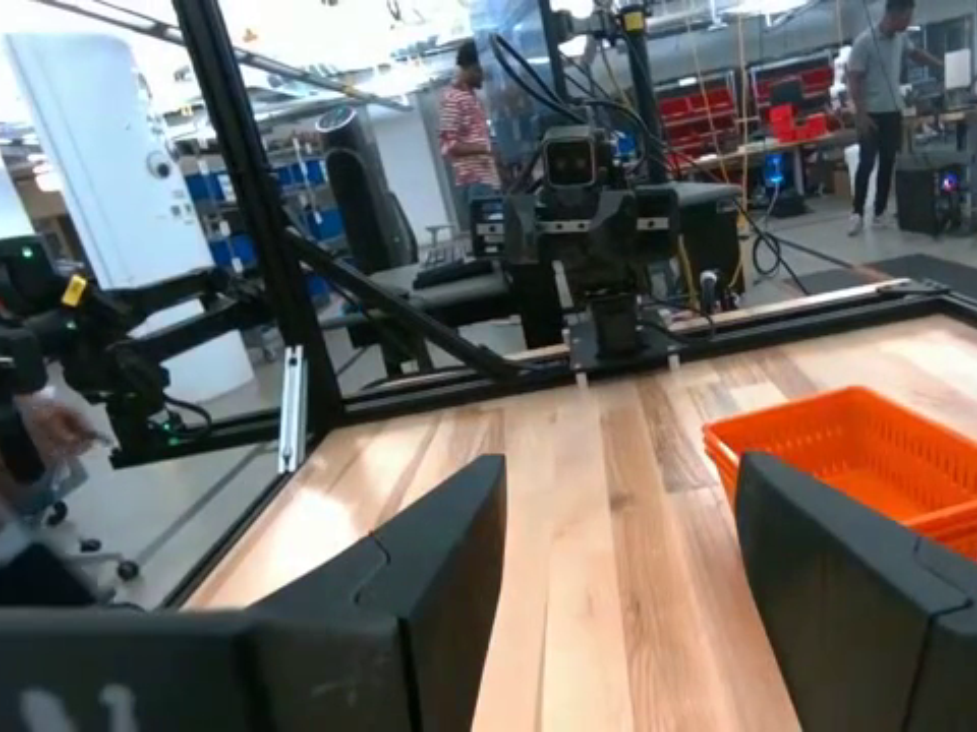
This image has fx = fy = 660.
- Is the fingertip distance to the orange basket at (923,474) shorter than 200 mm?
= no
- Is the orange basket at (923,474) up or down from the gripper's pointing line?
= down
